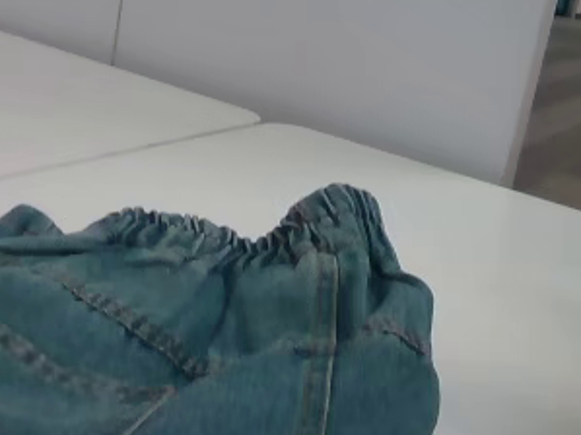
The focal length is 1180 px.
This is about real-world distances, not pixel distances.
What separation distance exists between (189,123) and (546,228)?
0.965 feet

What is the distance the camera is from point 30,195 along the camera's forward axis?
2.297 ft

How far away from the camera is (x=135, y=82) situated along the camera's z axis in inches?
41.07

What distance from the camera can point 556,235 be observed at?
2.671ft

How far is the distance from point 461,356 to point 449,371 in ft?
0.08

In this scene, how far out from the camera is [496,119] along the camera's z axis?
952 millimetres

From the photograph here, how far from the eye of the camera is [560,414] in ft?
1.76

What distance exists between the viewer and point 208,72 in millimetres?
1068

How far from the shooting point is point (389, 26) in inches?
38.52

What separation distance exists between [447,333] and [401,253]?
0.12 metres

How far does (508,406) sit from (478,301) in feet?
0.43

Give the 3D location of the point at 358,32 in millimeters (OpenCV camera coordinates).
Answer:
(57, -157, 991)

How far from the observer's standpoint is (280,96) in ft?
3.41

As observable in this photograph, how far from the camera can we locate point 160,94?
1.02 metres

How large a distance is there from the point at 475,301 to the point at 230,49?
0.47 m

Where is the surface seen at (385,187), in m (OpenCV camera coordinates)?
(0.069, -0.022, 0.860)

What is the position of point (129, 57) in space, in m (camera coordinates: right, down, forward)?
(-0.149, -0.149, 1.104)

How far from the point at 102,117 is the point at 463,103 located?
0.29 m
